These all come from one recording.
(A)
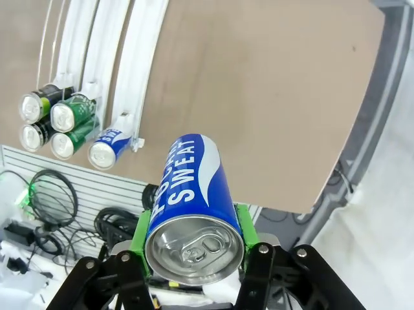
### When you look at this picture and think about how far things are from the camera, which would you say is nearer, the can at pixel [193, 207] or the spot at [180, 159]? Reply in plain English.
Comparing the can at pixel [193, 207] with the spot at [180, 159], the nearer to the camera is the can at pixel [193, 207].

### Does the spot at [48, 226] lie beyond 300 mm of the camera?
Yes.

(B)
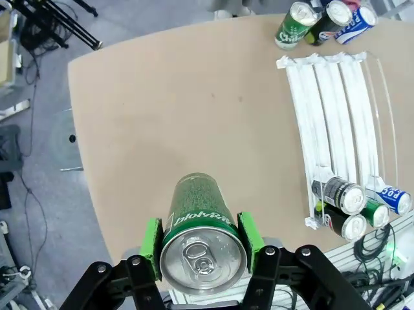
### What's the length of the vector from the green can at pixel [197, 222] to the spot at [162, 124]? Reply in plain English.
Taking depth into account, the green can at pixel [197, 222] and the spot at [162, 124] are 373 mm apart.

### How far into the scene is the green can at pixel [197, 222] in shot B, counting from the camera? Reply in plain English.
Measured from the camera, the green can at pixel [197, 222] in shot B is 127 mm away.

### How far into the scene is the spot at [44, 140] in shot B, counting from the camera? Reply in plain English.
The estimated depth of the spot at [44, 140] in shot B from the camera is 1343 mm.

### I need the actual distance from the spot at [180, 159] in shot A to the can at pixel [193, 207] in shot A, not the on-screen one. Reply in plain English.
The vector from the spot at [180, 159] in shot A to the can at pixel [193, 207] in shot A has a length of 60 mm.

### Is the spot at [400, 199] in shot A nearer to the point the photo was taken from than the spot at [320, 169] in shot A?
No.

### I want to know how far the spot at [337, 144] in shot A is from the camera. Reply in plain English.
The spot at [337, 144] in shot A lies at roughly 533 mm from the camera.

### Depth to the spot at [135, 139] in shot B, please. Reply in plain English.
The spot at [135, 139] in shot B sits 475 mm from the camera.

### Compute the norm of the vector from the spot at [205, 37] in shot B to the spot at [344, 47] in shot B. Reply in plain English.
The distance of the spot at [205, 37] in shot B from the spot at [344, 47] in shot B is about 346 mm.

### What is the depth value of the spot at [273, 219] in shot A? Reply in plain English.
The camera sees the spot at [273, 219] in shot A at a depth of 1842 mm.

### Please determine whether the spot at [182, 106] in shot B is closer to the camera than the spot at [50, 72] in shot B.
Yes.

